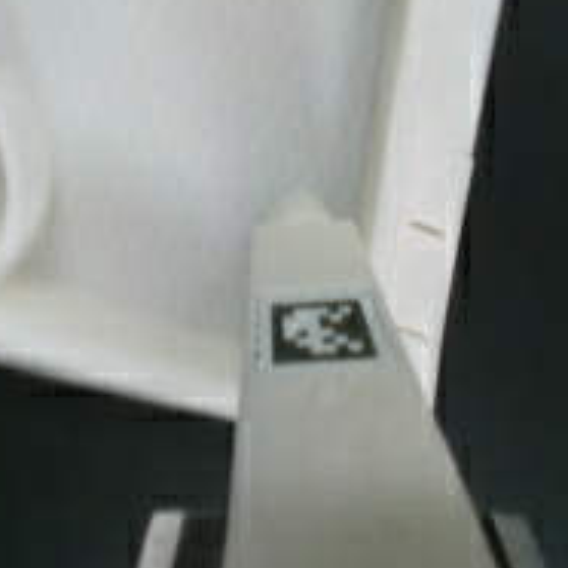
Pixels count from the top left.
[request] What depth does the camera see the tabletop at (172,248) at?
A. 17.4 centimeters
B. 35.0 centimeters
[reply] A
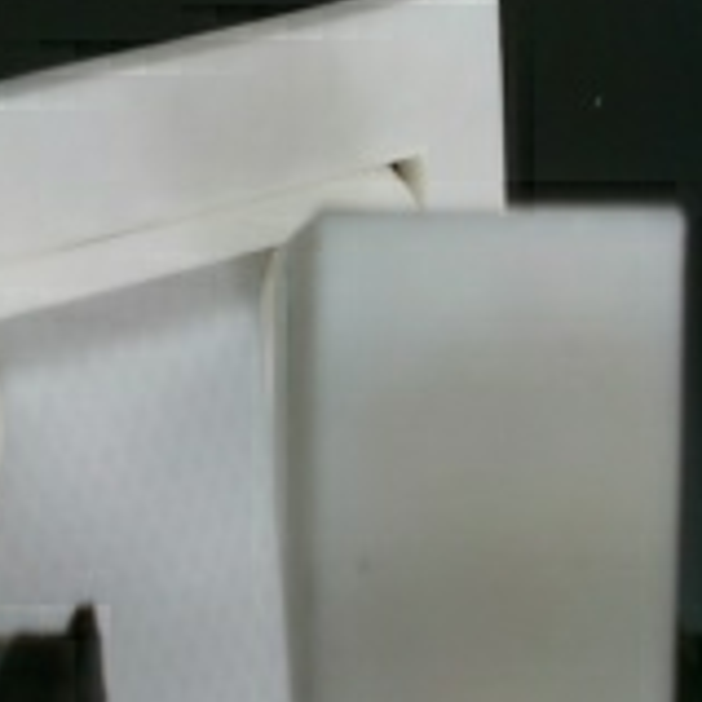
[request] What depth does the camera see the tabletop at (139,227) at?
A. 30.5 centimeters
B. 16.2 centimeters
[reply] B
